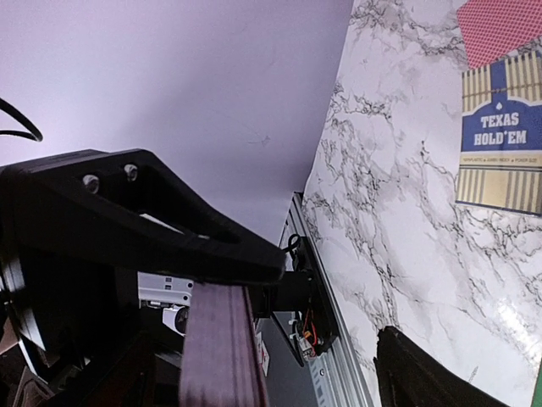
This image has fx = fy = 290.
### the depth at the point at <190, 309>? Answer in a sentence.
The point at <190, 309> has a depth from the camera of 6.2 cm.

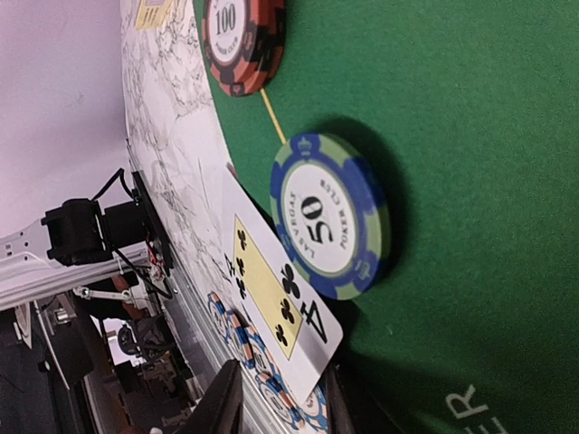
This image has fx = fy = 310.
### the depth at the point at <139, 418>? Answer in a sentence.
The point at <139, 418> has a depth from the camera of 249.2 cm.

